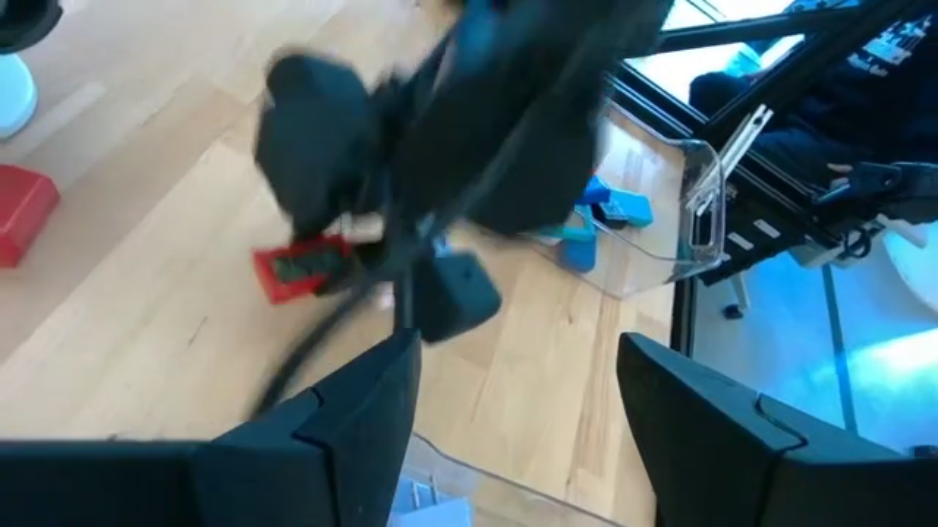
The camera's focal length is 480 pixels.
Along the gripper's pointing direction, how far is the fingertip plane from the red block near (27, 189)? (in metres)

0.187 m in the pointing direction.

How much should the claw move across and up or down to aim at the red block near (27, 189)? (in metres)

About 0.282 m to the left and 0.003 m up.

